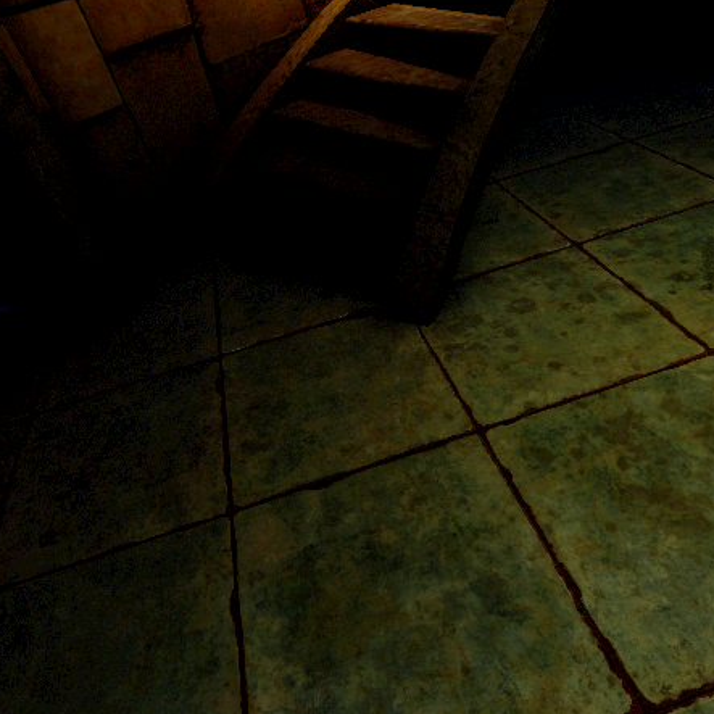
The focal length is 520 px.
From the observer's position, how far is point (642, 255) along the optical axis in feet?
9.69

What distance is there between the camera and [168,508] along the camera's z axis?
2253 mm

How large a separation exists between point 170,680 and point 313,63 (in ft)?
13.8

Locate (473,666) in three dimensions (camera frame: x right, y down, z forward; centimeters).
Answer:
(36, 96, 155)

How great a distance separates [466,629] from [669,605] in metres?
0.63

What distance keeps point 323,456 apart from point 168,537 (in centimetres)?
73

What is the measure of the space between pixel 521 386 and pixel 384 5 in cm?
357

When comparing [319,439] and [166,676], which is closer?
[166,676]

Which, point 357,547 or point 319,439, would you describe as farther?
point 319,439

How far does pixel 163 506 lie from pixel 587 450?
182 cm

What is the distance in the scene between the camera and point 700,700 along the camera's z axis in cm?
137

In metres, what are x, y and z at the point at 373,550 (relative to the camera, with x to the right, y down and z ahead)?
(0.06, 0.73, 1.91)

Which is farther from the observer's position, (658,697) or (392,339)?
(392,339)

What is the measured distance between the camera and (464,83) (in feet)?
9.86

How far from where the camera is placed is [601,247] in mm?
3092

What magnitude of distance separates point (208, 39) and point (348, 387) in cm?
322

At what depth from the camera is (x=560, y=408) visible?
2239 millimetres

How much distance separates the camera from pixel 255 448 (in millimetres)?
2420

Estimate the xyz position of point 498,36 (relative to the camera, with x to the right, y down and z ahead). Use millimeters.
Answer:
(725, -1630, 2711)

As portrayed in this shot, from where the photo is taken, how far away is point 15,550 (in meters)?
2.25

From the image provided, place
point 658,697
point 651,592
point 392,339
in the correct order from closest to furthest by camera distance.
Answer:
point 658,697, point 651,592, point 392,339

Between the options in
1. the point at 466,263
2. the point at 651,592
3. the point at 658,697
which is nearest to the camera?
the point at 658,697

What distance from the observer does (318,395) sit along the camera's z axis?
8.56ft
